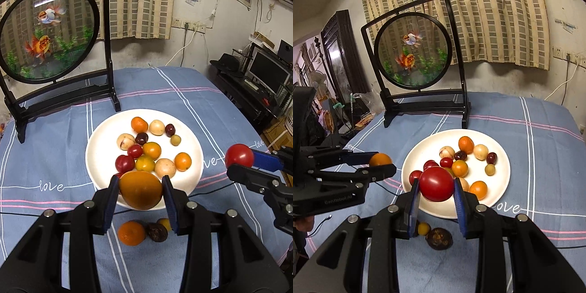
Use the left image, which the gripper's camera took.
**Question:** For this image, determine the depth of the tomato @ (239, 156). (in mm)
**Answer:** The depth is 104 millimetres.

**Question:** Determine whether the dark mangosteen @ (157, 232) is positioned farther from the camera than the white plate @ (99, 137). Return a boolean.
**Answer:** false

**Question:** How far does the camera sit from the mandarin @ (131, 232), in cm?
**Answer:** The camera is 19.1 centimetres from the mandarin @ (131, 232).

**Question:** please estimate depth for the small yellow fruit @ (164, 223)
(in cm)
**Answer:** The camera is 21.7 centimetres from the small yellow fruit @ (164, 223).

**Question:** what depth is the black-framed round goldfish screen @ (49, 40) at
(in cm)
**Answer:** That's 20.4 centimetres.

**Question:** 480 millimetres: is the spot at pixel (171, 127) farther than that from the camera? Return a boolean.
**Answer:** false

